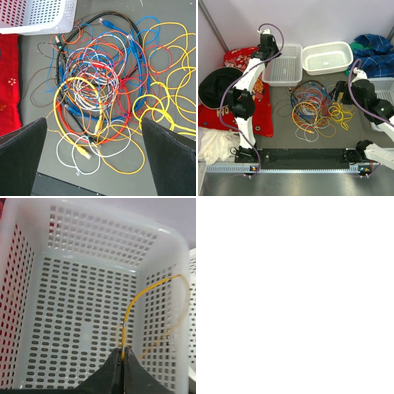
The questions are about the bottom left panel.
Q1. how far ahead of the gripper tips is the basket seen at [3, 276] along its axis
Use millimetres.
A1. 121 millimetres

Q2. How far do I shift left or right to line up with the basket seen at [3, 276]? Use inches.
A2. left: 5.5 inches

